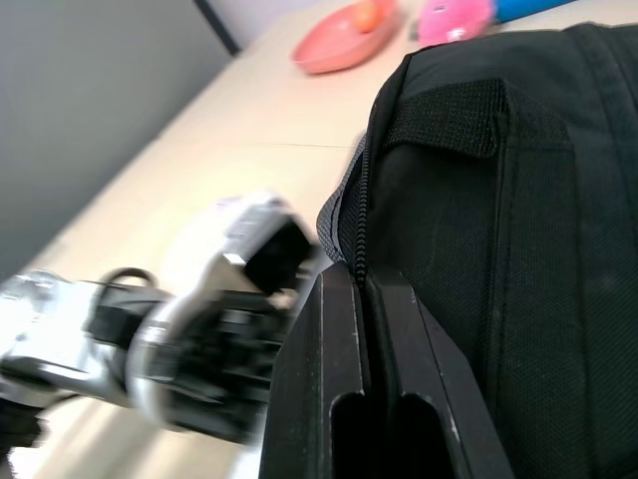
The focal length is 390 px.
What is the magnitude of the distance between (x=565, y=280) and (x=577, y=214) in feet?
0.07

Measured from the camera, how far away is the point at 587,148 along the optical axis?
0.391 feet

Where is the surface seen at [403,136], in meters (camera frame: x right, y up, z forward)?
(0.028, 0.033, 0.128)

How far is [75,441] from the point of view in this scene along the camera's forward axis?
0.992ft

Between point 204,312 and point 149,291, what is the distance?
0.07 m

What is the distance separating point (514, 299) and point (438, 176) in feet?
0.14

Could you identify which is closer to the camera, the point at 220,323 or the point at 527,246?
the point at 527,246

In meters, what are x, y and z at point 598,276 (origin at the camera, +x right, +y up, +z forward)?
(0.068, -0.010, 0.094)

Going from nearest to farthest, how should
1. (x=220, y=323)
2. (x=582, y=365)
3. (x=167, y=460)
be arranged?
(x=582, y=365) < (x=220, y=323) < (x=167, y=460)

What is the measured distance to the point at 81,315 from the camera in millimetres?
210

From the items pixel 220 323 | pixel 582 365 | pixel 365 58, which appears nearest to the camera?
pixel 582 365

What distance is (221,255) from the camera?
0.19 meters

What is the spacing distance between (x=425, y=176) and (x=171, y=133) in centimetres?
67.2

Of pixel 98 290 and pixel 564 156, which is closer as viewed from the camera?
pixel 564 156

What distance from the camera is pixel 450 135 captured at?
0.400ft

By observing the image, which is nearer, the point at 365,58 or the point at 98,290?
the point at 98,290

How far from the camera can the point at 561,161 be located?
0.12 m

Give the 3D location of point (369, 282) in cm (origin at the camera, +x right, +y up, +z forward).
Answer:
(1.1, -1.0, 8.3)

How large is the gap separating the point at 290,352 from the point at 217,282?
0.433ft

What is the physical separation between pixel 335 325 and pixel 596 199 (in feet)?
0.29

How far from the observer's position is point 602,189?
11.0cm

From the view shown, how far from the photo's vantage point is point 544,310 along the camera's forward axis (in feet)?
0.30

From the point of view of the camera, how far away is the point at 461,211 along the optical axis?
0.11m
